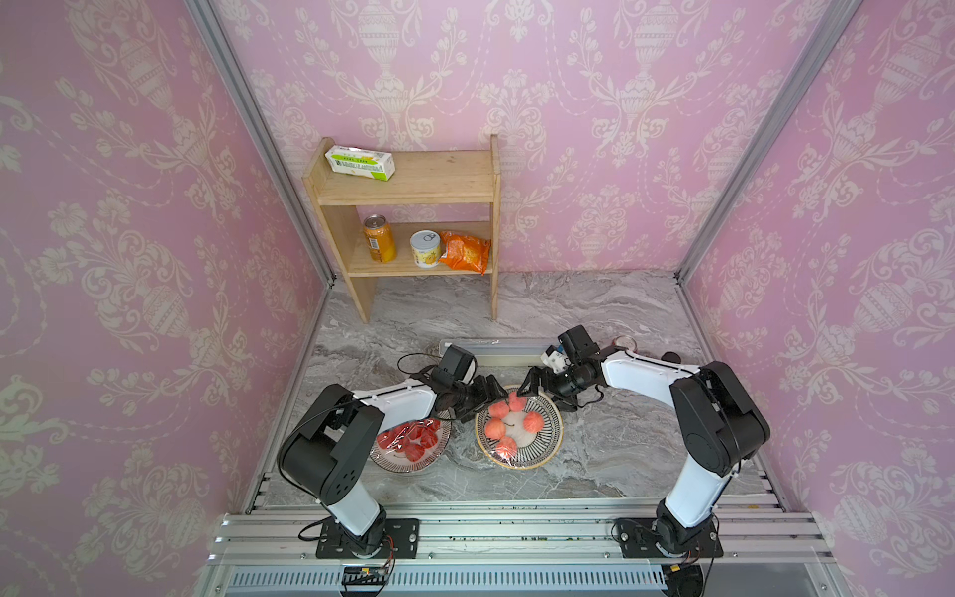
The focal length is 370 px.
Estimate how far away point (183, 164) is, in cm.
67.8
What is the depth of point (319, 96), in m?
0.839
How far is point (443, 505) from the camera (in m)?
0.814
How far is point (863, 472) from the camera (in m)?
0.677
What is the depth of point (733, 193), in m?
0.989
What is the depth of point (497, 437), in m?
0.843
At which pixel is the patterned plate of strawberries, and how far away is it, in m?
(410, 447), 0.837 m
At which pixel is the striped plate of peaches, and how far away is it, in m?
(520, 432), 0.888 m
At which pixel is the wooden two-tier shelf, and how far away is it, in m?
(337, 183), 0.821 m
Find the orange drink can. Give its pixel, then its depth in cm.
(379, 234), 88.1 cm
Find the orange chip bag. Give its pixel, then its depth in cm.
(460, 252), 92.2 cm
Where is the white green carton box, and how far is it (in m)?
(366, 162), 0.793 m
